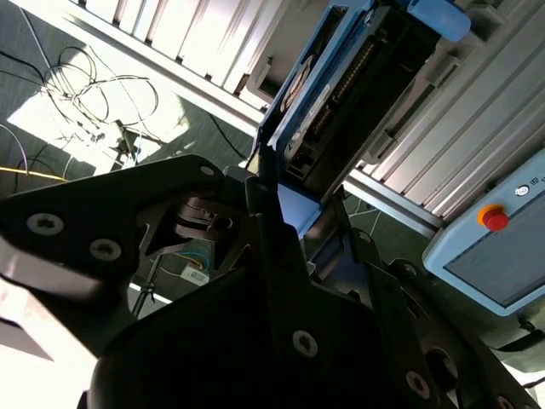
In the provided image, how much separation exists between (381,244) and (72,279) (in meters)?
1.676

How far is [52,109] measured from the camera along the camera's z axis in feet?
4.220

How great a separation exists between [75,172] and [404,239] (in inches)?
59.91

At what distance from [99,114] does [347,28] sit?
4.539 feet

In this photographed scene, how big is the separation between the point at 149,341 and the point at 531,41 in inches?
19.95

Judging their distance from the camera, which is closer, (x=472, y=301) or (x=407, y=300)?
(x=407, y=300)

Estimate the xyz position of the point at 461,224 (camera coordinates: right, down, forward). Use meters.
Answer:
(0.274, 0.031, 0.481)

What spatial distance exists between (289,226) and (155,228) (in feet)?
0.127

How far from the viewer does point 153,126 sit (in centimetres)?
131.7

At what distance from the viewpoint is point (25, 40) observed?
3.805 ft

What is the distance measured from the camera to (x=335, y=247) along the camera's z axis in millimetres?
125

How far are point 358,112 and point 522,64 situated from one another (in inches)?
15.98

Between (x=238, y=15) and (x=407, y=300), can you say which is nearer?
(x=407, y=300)

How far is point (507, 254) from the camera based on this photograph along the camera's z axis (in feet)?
1.669

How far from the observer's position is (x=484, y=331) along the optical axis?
1888mm

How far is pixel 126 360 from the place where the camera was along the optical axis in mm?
56

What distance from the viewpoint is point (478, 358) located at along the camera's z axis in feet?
0.295

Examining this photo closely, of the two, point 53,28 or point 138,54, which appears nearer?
point 138,54

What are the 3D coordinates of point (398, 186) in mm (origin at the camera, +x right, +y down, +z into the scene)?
(186, -24, 491)

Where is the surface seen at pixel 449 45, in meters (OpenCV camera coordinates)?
(0.202, -0.178, 0.377)

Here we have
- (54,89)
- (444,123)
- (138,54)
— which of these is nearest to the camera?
(138,54)

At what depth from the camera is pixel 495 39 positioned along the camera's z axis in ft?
1.268

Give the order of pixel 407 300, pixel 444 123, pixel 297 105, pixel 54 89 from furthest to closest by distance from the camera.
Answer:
pixel 54 89, pixel 444 123, pixel 297 105, pixel 407 300
